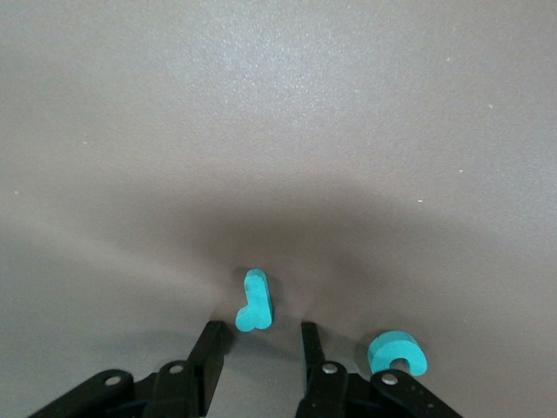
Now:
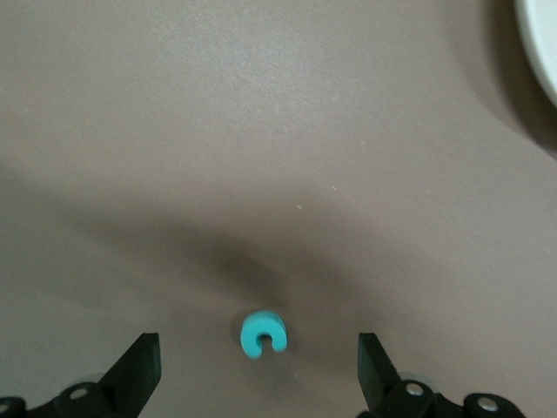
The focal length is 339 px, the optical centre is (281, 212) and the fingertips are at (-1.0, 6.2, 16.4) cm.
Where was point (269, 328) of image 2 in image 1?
[402, 350]
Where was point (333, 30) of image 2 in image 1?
out of view
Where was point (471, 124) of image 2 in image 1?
out of view
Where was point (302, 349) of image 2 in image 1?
[444, 372]
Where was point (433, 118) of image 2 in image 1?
out of view
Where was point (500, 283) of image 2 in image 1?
out of view
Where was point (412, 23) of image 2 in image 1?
out of view
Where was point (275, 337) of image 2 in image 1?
[412, 360]
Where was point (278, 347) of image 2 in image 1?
[417, 371]
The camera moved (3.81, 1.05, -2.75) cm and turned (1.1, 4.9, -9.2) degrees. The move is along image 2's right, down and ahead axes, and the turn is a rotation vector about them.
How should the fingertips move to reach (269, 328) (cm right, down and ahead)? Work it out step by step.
Match in image 1: (402, 350)
Lens distortion: small
With the camera's turn undone = (402, 350) rotated by (-1.1, -4.9, 9.2) degrees = (348, 369)
Disparity in x = 348 - 269 = 79 px
Pixels from centre = 348 - 281 = 67 px
Depth = (focal length * move right - pixels from centre * move ahead) / disparity = (339 * 3.81 - 67 * (-2.75)) / 79 = (1291.59 - (-184.25)) / 79 = 1475.84 / 79 = 18.7 cm
Right of the camera = (x - centre x) * depth / focal length = (269 - 281) * 18.7 / 339 = -0.7 cm
Down from the camera = (y - centre y) * depth / focal length = (328 - 212) * 18.7 / 339 = 6.4 cm
Offset = (right, down, depth) - fingertips = (-0.7, 6.4, 18.7) - (-1.0, 6.2, 16.4) = (0.3, 0.2, 2.3) cm
Would closing now pinch that exact spot? no
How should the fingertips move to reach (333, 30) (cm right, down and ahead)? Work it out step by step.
Match in image 1: out of view, so can't triangulate
Depth by eye ~ 16.2 cm
Right of the camera = (x - centre x) * depth / focal length = (333 - 281) * 16.2 / 339 = 2.5 cm
Down from the camera = (y - centre y) * depth / focal length = (30 - 212) * 16.2 / 339 = -8.7 cm
Offset = (right, down, depth) - fingertips = (2.5, -8.7, 16.2) - (-1.0, 6.2, 16.4) = (3.5, -14.9, -0.2) cm
Would closing now pinch that exact spot? no
